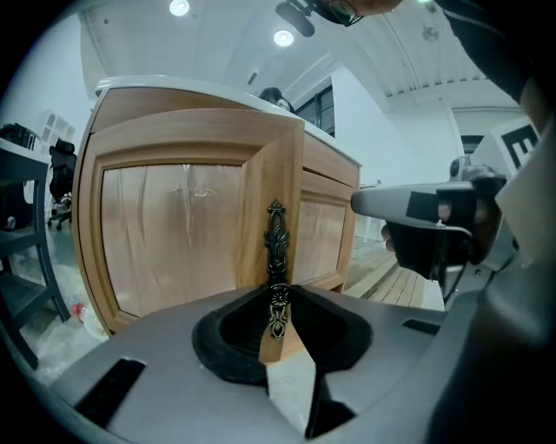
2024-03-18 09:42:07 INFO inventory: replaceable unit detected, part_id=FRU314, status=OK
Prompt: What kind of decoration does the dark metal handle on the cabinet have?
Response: Ornate, scroll-like detailing

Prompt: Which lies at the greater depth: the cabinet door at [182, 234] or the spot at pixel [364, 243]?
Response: The spot at pixel [364, 243]

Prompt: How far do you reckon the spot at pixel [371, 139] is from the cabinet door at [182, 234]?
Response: Roughly 3.01m

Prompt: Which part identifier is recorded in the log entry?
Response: FRU314

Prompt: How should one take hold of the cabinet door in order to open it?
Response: Grip it firmly by its ornate dark handle and pull gently.

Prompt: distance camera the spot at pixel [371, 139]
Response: Roughly 1.93m

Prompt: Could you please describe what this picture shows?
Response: A wide-angle view shows a wooden cabinet with a light-coloured top and an ornate dark handle, in a bright room with white walls, while a person's gloved hand is visible on the right.

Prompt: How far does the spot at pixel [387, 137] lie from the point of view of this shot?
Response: Roughly 1.68m

